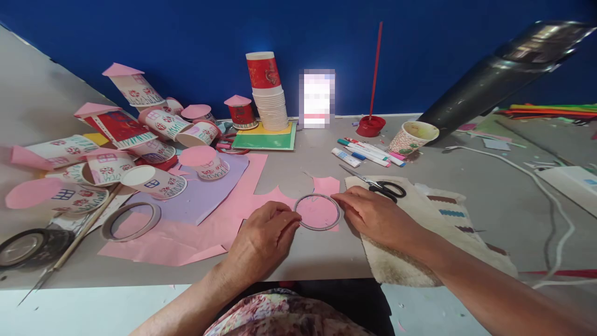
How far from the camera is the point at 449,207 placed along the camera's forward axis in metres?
0.267

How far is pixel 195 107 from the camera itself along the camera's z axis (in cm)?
37.3

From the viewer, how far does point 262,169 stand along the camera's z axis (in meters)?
0.342

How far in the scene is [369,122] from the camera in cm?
39.4

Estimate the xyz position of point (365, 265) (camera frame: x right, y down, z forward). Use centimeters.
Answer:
(10.8, 19.0, 22.2)

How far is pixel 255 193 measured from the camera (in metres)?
0.303

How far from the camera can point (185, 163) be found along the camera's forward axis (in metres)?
0.269

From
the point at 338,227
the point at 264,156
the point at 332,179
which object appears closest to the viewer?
the point at 338,227

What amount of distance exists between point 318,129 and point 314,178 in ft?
0.684

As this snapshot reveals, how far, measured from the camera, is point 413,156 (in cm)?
36.3

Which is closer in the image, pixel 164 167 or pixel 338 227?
pixel 338 227

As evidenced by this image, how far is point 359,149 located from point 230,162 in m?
0.312

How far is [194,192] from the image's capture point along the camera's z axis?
307 millimetres

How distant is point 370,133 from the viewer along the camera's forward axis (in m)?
0.400

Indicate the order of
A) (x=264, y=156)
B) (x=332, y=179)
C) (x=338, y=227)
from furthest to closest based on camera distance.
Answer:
(x=264, y=156) → (x=332, y=179) → (x=338, y=227)

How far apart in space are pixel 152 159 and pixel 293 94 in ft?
1.271

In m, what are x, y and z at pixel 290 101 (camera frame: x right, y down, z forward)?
(-0.008, -0.227, 0.376)

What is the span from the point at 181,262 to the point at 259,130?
1.322 feet

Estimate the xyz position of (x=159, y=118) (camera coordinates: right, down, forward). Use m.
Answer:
(-0.273, -0.138, 0.305)

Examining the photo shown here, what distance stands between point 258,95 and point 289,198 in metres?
0.308

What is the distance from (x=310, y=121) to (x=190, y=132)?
31.3cm

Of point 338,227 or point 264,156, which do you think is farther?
point 264,156

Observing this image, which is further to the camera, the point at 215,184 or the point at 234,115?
the point at 234,115
